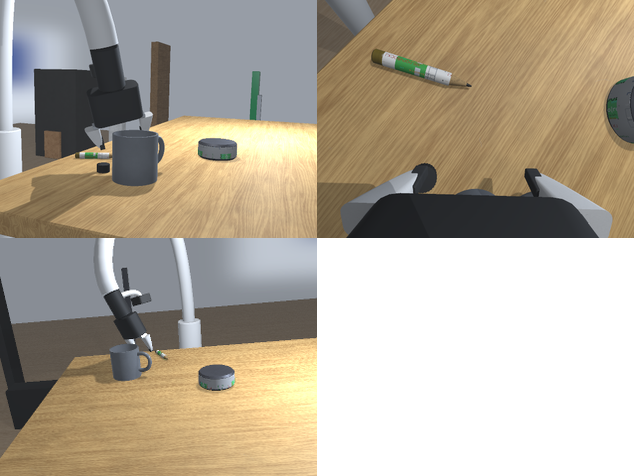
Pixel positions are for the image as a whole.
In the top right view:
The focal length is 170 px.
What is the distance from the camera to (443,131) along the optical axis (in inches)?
6.60

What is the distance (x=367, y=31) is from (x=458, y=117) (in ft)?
0.381

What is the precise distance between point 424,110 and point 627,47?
0.279 meters

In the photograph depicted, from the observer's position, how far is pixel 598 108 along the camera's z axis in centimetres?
21.4

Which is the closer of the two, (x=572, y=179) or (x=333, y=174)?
(x=333, y=174)

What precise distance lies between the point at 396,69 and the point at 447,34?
2.47 inches

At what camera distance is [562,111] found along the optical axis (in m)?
0.201

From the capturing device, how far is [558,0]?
0.696 ft

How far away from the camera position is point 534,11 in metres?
0.203

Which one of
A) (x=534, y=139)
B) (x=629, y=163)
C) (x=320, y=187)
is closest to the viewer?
(x=320, y=187)

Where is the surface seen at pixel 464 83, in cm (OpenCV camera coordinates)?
(-1.1, -3.5, 16.7)

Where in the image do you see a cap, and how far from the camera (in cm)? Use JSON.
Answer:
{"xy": [429, 179], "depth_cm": 14.8}

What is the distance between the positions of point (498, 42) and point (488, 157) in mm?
125

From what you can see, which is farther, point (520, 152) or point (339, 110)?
point (520, 152)

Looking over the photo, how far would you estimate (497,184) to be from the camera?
0.176m

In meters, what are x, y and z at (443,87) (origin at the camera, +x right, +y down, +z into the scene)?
(-0.032, -0.031, 0.171)

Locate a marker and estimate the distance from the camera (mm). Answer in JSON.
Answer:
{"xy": [415, 68], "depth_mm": 154}

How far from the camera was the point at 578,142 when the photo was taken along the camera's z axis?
20.3 centimetres

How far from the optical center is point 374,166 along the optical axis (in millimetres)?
152
